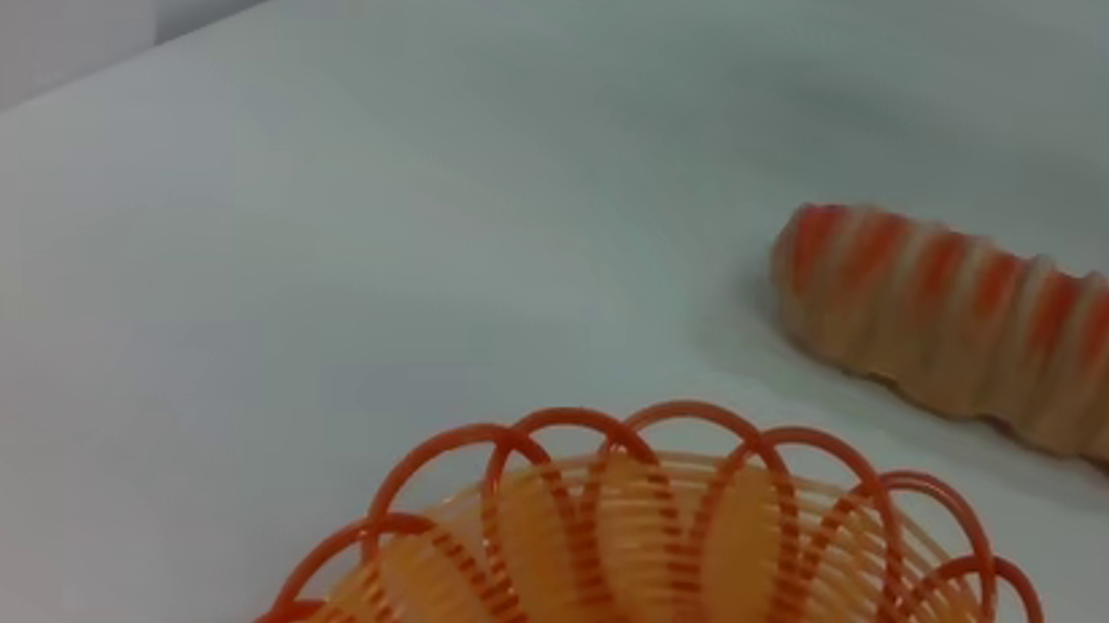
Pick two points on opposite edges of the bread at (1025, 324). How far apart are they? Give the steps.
Physical size ≈ 4.6 cm
Edge pixels: (993, 418), (1048, 260)
Apparent size = √((1048 − 993)² + (418 − 260)²) = 167 px
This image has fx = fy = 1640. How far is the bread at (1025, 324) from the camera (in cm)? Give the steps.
Depth = focal length × physical size / apparent size = 1640 × 4.6 / 167 = 45.2 cm
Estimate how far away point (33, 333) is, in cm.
41.8
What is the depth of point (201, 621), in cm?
34.3
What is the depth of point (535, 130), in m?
0.560
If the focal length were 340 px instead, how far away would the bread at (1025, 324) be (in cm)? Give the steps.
Depth = focal length × physical size / apparent size = 340 × 4.6 / 167 = 9.4 cm
